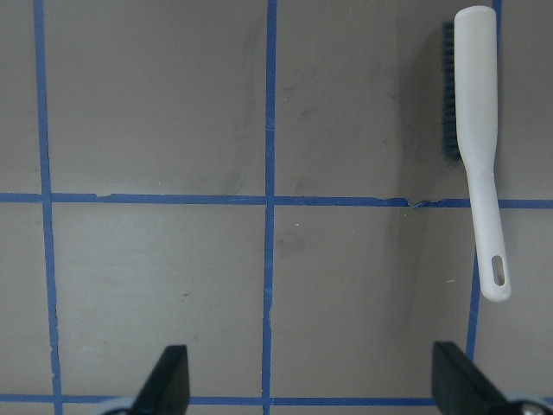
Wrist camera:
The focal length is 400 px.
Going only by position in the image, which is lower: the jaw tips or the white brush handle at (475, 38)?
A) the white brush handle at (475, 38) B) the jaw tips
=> B) the jaw tips
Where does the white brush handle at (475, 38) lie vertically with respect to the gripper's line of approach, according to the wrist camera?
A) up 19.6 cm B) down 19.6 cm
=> A) up 19.6 cm
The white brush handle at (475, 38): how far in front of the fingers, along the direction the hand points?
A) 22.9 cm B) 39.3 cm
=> A) 22.9 cm
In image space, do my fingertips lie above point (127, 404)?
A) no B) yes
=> B) yes
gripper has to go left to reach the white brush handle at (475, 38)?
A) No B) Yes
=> A) No
